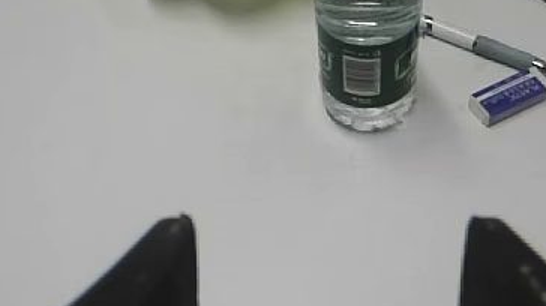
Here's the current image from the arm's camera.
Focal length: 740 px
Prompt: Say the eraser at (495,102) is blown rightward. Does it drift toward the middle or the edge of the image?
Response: the edge

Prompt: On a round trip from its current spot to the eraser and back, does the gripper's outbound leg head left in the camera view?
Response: no

